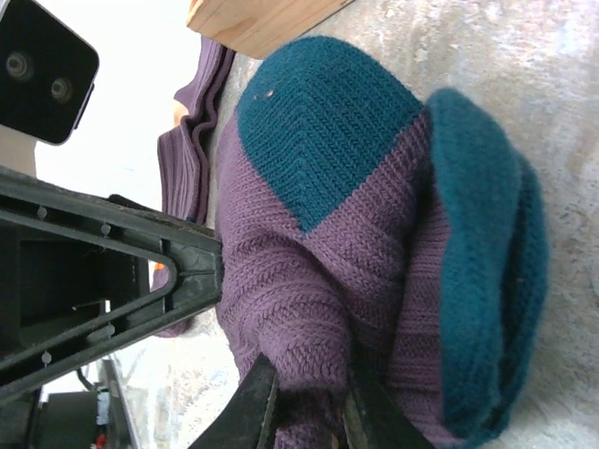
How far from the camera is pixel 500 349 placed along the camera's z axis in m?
0.07

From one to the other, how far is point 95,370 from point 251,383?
1.722 feet

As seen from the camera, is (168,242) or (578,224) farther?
(168,242)

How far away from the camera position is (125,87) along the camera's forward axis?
26.68 inches

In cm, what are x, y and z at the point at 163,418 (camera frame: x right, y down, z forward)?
(-10.5, 14.5, 27.2)

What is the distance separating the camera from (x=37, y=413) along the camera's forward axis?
1.219 feet

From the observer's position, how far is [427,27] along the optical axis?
118 mm

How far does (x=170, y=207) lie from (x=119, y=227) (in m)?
0.23

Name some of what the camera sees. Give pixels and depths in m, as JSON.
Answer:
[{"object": "roll", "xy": [323, 140], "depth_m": 0.080}]

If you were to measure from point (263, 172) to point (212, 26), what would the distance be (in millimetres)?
152

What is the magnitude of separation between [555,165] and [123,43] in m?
0.78

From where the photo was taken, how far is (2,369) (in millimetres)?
87

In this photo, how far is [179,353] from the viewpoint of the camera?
26.6 cm

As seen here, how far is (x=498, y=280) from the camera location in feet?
0.24

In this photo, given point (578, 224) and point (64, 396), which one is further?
point (64, 396)

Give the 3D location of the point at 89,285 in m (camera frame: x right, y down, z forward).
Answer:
(-0.091, 0.026, 0.155)

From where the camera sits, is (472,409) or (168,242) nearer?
(472,409)

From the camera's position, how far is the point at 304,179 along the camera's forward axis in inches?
3.27
